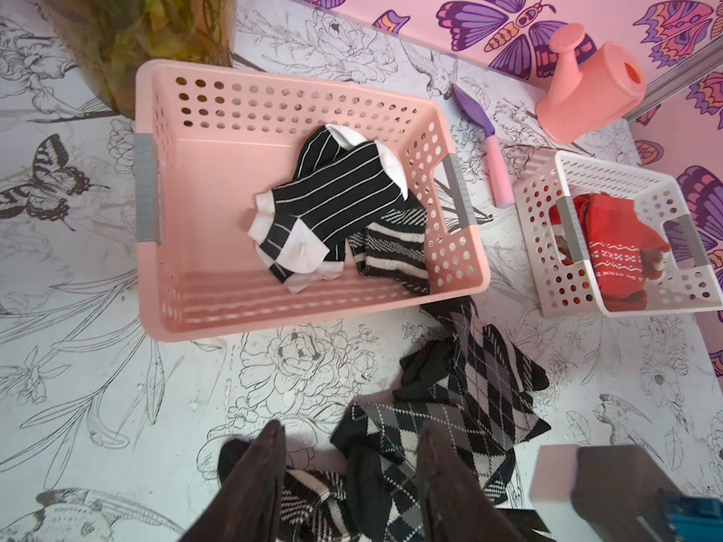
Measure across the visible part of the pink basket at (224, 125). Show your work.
True size ≈ 29.0 cm
Opposite edges: (136, 202), (462, 186)
Size in pixels = √((462 - 136)² + (202 - 186)²) = 326 px
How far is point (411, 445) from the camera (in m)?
0.289
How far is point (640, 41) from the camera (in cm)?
56.0
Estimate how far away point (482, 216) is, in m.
0.441
